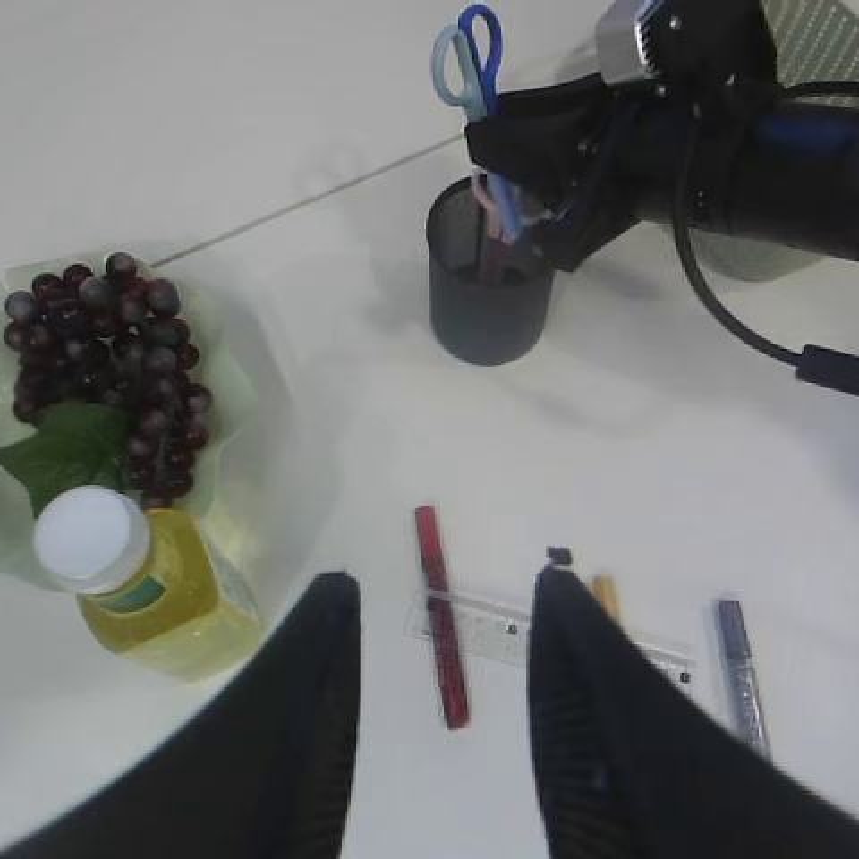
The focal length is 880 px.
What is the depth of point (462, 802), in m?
0.49
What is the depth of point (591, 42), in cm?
72.1
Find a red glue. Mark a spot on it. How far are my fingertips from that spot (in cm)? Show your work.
Where the fingertips would meet: at (447, 632), depth ≈ 12.0 cm
Red glue: at (439, 618), depth ≈ 52.4 cm
Ahead = object depth - fingertip depth = 52.4 - 12.0 = 40.4 cm
Right of the fingertips ≈ 0.3 cm
Down from the fingertips ≈ 9.8 cm
Straight-line distance = √(ahead² + right² + down²) = √(40.4² + 0.3² + 9.8²) = 41.6 cm
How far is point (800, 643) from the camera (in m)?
0.52
